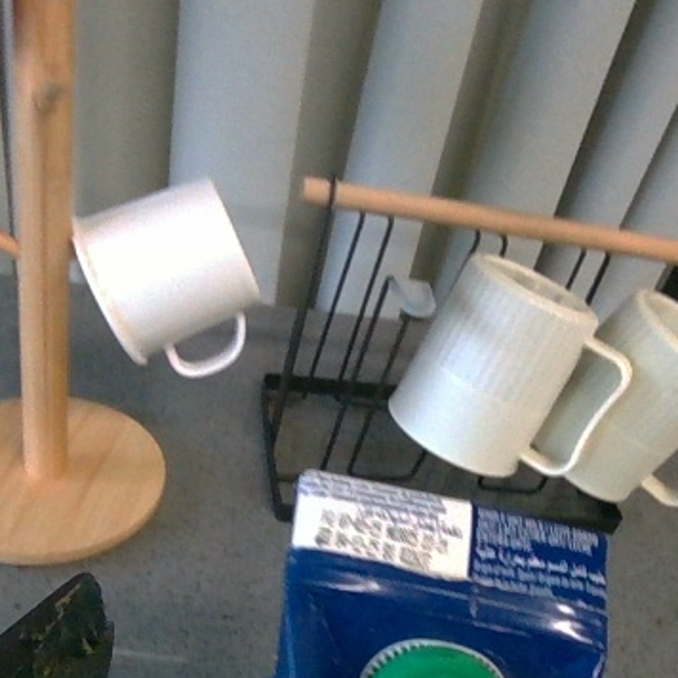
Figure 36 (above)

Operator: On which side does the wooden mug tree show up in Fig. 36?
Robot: left
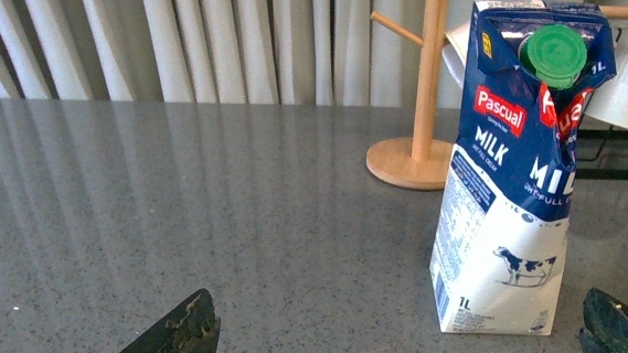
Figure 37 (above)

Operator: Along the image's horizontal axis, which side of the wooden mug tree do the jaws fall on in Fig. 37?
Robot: left
